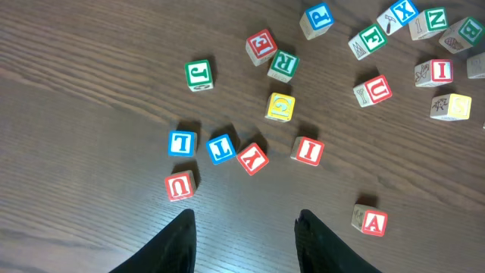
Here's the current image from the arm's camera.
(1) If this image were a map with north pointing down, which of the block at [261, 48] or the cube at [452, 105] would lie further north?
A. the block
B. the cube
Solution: B
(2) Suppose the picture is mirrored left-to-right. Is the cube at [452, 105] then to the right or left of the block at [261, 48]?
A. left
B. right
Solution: A
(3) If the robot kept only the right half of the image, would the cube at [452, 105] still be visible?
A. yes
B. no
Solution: A
